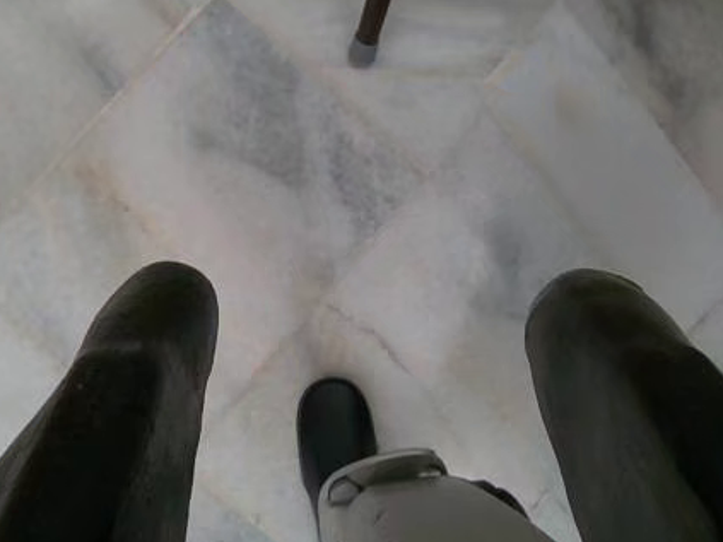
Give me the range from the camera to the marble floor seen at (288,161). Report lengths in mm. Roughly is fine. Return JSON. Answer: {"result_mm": 643}
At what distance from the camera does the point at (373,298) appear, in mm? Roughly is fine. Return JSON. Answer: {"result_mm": 645}
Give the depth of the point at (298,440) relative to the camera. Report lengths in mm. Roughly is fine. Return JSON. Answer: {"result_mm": 628}
